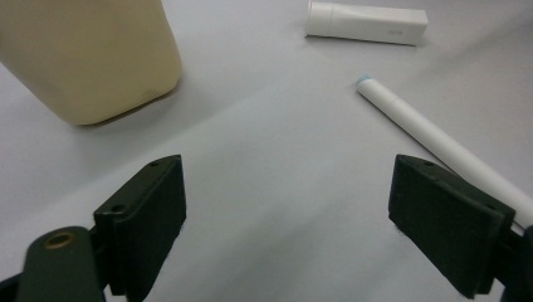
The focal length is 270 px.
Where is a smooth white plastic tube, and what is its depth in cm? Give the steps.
Pixel: (443, 146)
Edge pixels: (440, 158), (454, 140)
Apparent size = √((454 − 440)² + (158 − 140)²) = 23 px
Real size ≈ 1.2 cm
Distance from the camera = focal length × real size / apparent size = 270 × 1.2 / 23 = 14.1 cm
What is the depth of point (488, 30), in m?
0.223
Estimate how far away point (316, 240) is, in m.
0.131
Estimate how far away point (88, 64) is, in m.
0.140
